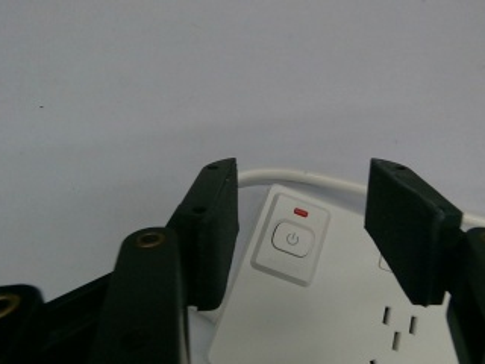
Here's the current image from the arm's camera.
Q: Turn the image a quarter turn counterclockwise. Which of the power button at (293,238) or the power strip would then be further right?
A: The power strip.
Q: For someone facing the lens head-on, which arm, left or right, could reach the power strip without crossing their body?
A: Left.
